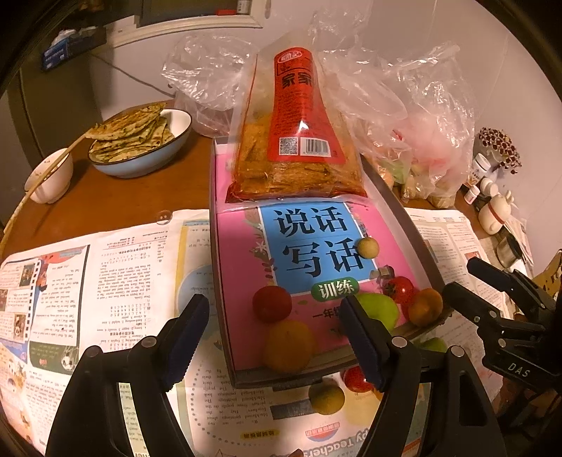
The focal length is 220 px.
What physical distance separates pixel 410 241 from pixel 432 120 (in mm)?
172

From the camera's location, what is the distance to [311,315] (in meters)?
0.18

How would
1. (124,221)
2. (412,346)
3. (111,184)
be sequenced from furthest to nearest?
(111,184)
(124,221)
(412,346)

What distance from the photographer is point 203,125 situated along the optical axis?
1.055 feet

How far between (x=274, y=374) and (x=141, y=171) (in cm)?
29.9

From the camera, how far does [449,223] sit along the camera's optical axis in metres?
0.31

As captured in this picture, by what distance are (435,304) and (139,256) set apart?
0.30 meters

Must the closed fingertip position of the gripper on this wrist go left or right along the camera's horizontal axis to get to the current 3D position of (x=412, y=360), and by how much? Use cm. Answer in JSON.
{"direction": "right", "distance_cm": 5.0}

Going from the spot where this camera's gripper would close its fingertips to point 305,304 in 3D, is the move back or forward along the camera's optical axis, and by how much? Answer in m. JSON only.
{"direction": "forward", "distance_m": 0.056}

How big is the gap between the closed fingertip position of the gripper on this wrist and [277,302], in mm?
32

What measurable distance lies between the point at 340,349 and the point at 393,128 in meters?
0.28

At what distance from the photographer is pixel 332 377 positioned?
0.16 m

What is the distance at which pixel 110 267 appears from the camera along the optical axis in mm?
184

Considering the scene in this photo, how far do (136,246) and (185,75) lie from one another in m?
0.28

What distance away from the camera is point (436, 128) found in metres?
0.21

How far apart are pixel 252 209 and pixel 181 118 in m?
0.24

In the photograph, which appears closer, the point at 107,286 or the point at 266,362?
the point at 266,362

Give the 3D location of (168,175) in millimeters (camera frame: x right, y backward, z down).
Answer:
(-158, -278, -95)

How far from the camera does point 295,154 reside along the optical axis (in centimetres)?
22.4

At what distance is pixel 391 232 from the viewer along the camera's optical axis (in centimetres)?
25.3

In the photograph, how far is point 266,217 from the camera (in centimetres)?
23.9

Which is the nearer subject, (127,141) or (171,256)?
(171,256)

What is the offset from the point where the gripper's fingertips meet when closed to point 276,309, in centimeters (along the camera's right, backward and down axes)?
(0.0, -2.8, 1.8)

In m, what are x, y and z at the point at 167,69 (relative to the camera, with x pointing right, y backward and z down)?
(-0.174, -0.232, -0.274)

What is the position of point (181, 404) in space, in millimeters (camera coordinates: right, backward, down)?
(-77, -125, 133)

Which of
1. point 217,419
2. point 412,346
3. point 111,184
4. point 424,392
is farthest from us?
point 111,184

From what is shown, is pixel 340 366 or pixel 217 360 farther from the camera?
pixel 217 360
